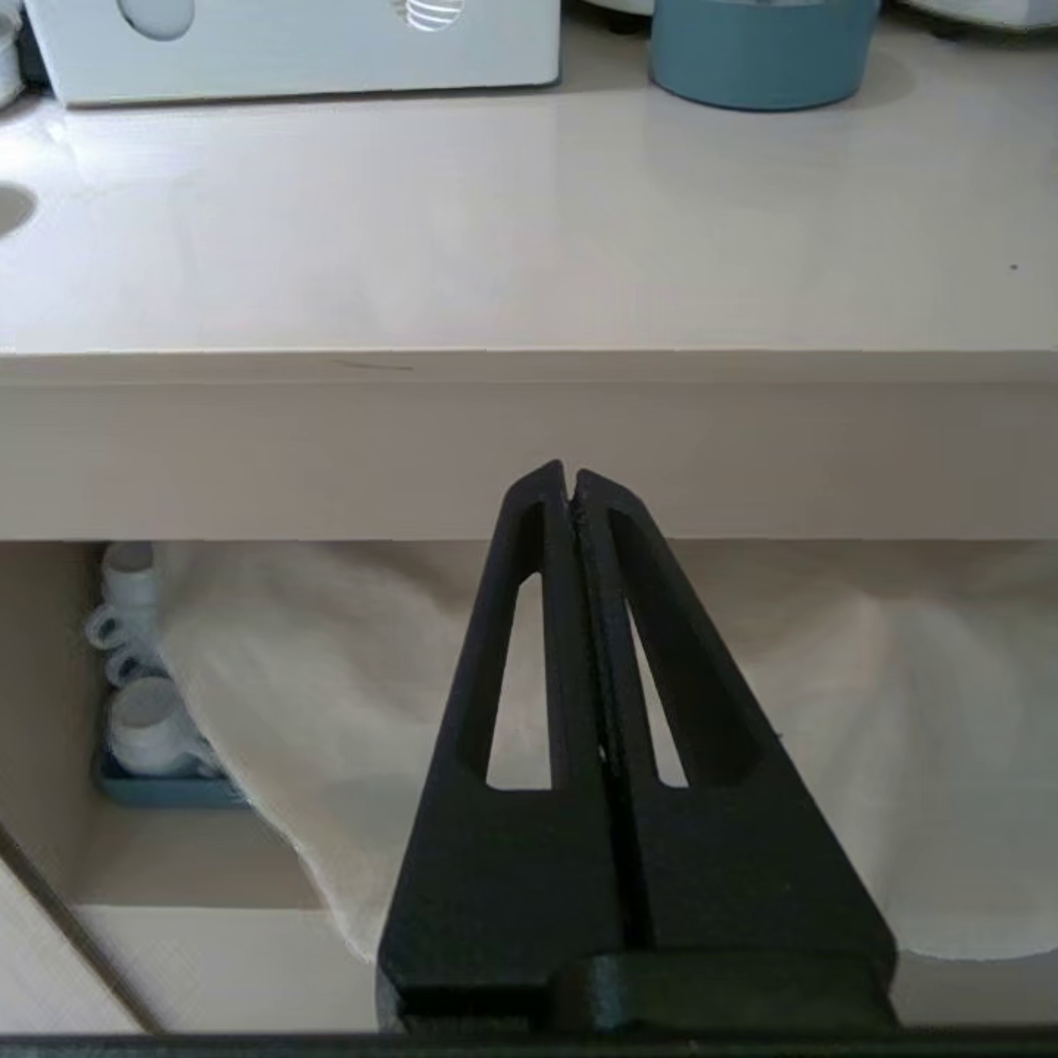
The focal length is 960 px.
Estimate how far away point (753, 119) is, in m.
0.491
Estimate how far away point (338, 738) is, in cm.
68.1
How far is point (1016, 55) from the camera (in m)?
0.553
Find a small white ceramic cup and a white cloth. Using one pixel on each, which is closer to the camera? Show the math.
Small white ceramic cup: at (156, 739), depth: about 72.3 cm
White cloth: at (939, 656), depth: about 62.6 cm
Compare the depths: 62.6 < 72.3
Closer: white cloth
